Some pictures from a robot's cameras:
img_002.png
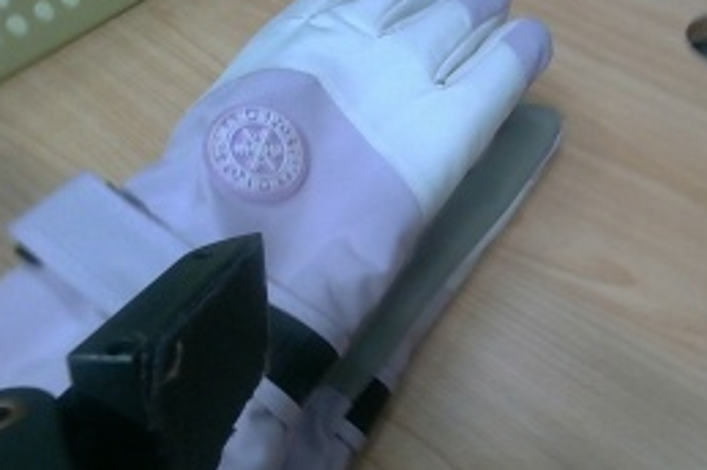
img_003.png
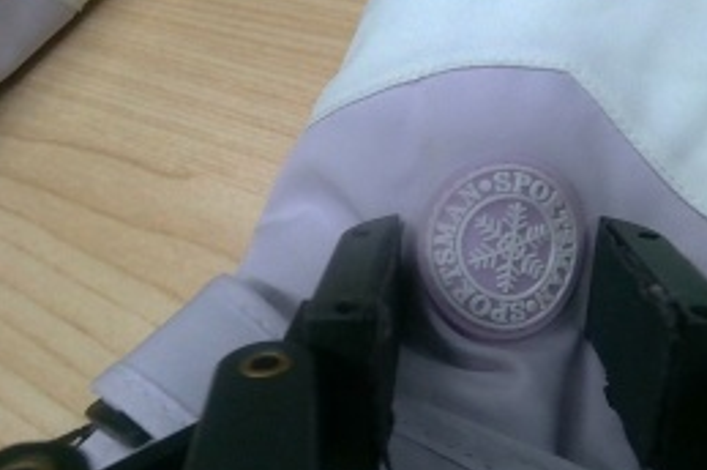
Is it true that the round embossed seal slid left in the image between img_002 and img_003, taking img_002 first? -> no
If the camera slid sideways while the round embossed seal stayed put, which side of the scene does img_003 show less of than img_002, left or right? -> right
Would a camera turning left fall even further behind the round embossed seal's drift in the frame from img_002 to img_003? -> yes
